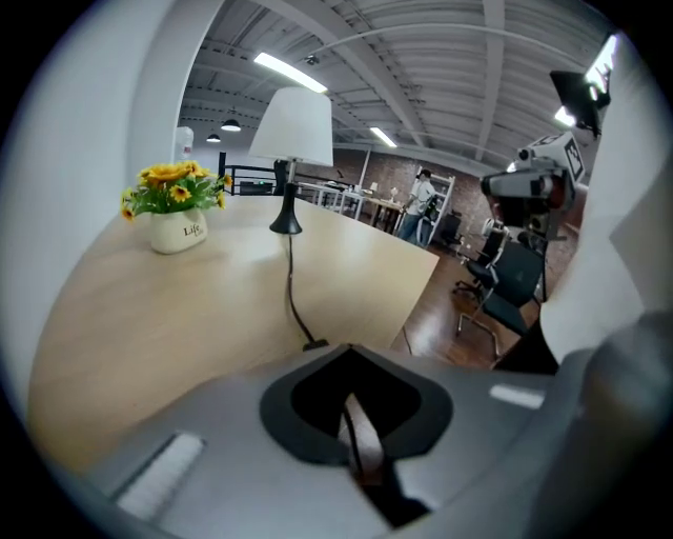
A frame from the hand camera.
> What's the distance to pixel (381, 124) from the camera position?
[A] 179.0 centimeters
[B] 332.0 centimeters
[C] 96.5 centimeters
B
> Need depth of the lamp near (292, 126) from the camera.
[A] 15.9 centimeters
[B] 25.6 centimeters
B
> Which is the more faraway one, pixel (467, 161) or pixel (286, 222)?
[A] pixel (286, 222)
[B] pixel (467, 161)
B
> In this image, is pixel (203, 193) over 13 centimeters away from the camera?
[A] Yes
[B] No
A
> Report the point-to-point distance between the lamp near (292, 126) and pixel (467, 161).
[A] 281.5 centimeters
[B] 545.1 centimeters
B
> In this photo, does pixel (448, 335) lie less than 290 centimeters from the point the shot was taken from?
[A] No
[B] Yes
B
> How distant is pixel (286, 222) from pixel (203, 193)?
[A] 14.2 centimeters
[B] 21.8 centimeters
B
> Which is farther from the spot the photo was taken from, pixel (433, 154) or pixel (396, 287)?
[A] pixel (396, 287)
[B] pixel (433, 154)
B
